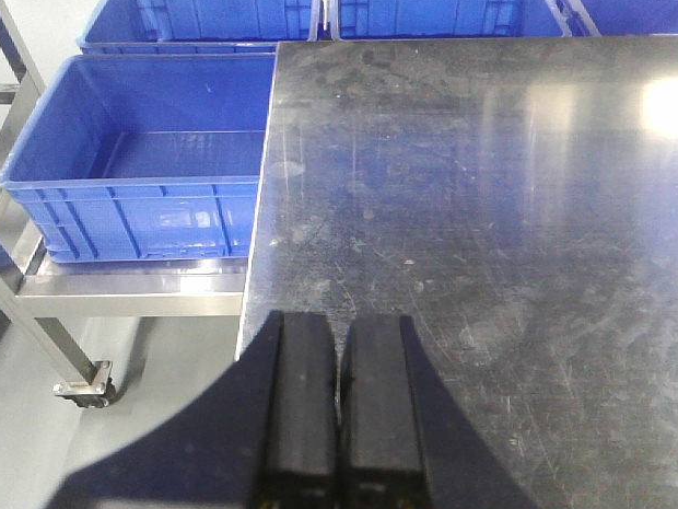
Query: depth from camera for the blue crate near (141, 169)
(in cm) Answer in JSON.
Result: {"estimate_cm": 101.6}
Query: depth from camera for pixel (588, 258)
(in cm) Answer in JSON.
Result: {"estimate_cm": 31.6}
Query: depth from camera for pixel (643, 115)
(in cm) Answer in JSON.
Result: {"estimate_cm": 40.8}
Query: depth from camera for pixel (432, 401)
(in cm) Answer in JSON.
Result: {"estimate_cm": 9.0}
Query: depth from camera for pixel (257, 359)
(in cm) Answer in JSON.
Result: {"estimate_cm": 9.7}
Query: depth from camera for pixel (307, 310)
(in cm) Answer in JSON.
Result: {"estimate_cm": 29.4}
